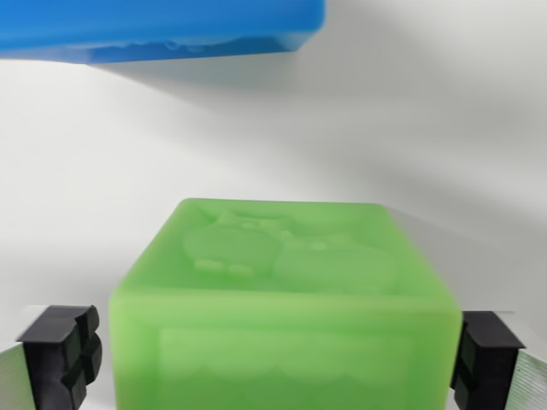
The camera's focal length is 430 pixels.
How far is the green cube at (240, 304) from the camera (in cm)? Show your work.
Real size ≈ 5.4 cm
Opposite edges: (111, 304), (455, 304)
Apparent size = 455 - 111 = 344 px
Depth = focal length × real size / apparent size = 430 × 5.4 / 344 = 6.8 cm
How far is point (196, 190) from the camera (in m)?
0.115
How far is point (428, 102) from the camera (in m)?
0.108
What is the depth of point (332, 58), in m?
0.105
